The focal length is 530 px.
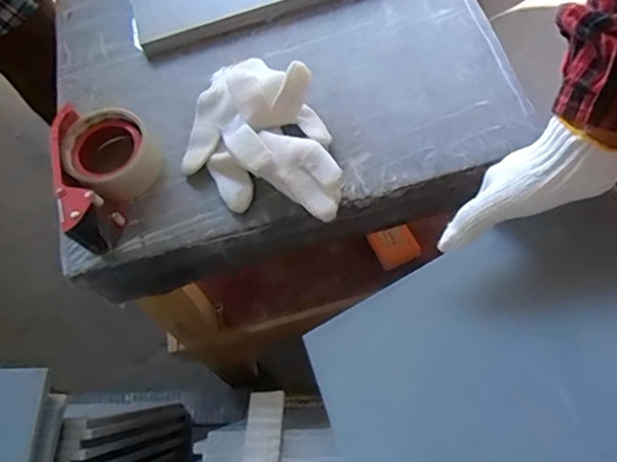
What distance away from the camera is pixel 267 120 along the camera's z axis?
21.34 inches

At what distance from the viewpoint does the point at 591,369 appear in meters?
0.390

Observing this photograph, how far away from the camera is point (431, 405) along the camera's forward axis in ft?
1.481

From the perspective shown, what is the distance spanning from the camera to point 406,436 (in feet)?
1.477

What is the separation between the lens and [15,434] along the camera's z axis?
1.981 feet

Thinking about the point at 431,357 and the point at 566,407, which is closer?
the point at 566,407

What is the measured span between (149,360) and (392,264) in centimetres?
62.6

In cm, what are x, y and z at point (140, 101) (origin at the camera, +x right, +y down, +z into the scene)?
(-18.4, -14.4, 60.1)

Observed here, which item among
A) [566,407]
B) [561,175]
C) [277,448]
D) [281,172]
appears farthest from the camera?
[277,448]

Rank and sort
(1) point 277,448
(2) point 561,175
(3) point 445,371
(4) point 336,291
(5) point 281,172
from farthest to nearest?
1. (4) point 336,291
2. (1) point 277,448
3. (5) point 281,172
4. (3) point 445,371
5. (2) point 561,175

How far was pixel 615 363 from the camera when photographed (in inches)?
14.99

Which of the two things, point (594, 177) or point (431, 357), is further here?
point (431, 357)

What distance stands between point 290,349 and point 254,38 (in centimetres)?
66.1

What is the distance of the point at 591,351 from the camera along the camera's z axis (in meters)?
0.395

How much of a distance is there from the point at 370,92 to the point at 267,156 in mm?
144

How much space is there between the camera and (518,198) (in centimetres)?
37.0

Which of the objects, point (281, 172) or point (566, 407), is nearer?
point (566, 407)

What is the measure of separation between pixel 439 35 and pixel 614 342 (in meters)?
0.374

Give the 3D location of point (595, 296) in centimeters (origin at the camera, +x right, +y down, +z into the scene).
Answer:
(22.7, 5.2, 40.7)

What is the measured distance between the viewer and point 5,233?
129.6 centimetres

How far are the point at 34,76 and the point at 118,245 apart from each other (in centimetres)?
55.8

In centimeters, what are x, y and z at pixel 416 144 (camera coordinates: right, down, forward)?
(11.0, -8.8, 53.3)

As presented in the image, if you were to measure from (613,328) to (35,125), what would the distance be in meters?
1.507
